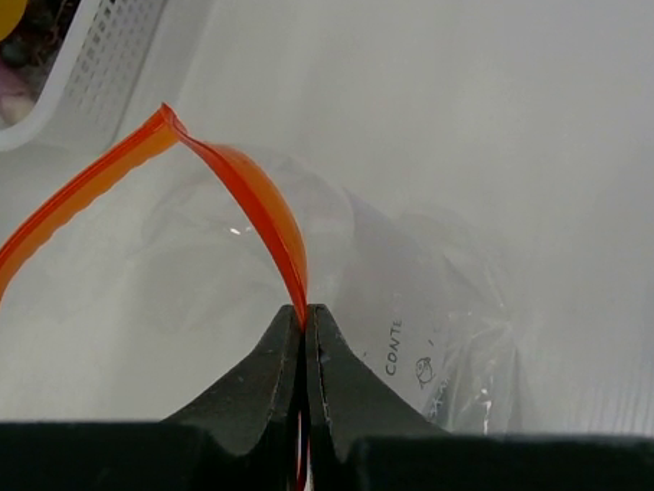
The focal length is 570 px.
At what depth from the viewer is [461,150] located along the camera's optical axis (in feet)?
1.205

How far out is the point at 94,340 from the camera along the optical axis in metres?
0.402

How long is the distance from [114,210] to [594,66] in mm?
349

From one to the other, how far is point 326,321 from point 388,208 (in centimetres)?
24.8

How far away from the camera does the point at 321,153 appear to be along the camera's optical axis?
393 millimetres

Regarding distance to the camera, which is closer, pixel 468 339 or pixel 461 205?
pixel 468 339

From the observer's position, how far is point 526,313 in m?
0.332

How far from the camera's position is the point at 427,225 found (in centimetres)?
36.0

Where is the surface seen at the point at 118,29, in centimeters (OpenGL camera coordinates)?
(-15.0, 15.6, -40.1)

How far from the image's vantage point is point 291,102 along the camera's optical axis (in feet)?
1.346

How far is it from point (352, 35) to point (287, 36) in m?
0.051

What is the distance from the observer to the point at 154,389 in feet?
1.249

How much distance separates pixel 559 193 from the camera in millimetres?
344

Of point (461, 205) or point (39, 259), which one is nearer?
point (461, 205)

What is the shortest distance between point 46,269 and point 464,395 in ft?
1.046

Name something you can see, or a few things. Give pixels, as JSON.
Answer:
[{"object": "clear zip-top bag", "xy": [434, 307]}]

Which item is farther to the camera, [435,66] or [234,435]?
[435,66]

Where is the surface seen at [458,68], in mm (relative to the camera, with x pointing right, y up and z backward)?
(89, 120, -383)
